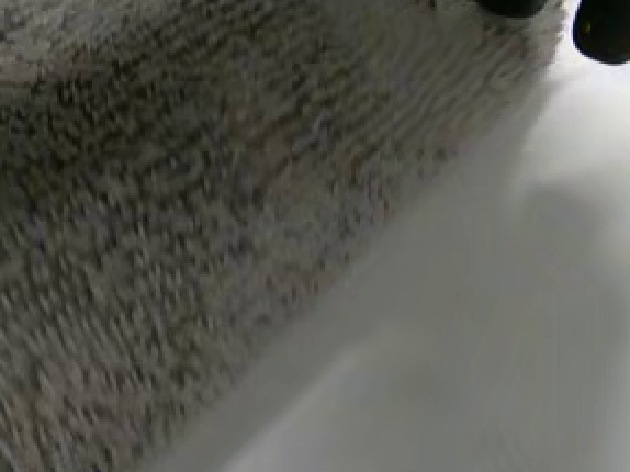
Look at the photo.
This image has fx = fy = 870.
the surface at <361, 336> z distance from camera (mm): 146
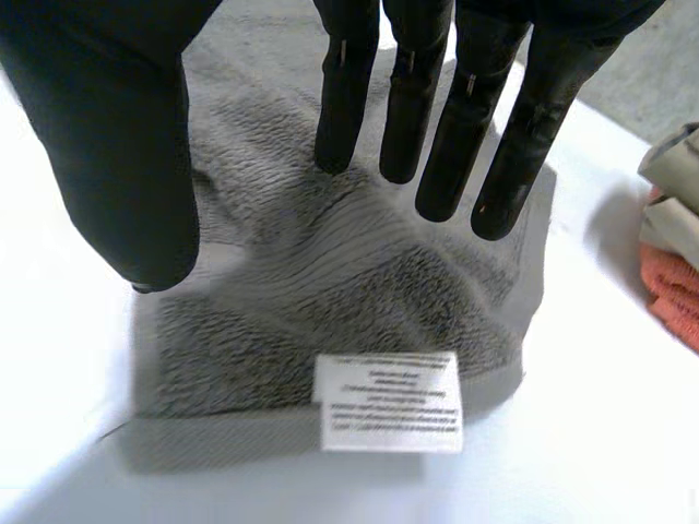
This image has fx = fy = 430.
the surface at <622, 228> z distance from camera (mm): 354
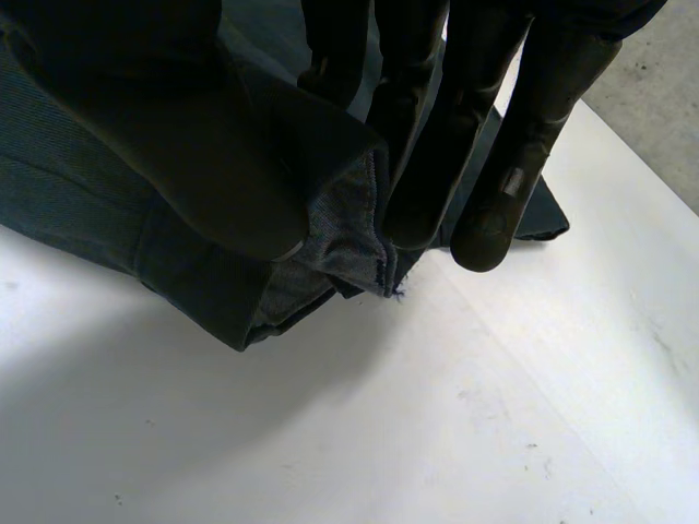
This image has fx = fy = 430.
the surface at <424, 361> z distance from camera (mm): 205
